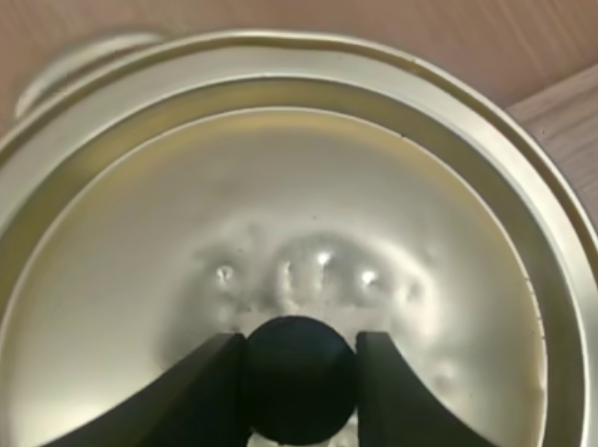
[request] Estimate the true distance between the golden lid seen at (102, 286) and the point at (571, 398). Give it in inches.
[reply] About 4.9in.
[request] Estimate the true distance between the point at (437, 228) and the point at (105, 8). Give it in inches.
[reply] About 6.9in.
[request] Estimate the true distance between the point at (479, 213) and the point at (537, 443). Give it in inches.
[reply] About 2.6in.
[request] Estimate the true distance between the point at (228, 20) and the point at (507, 203). Give it in inches.
[reply] About 6.1in.
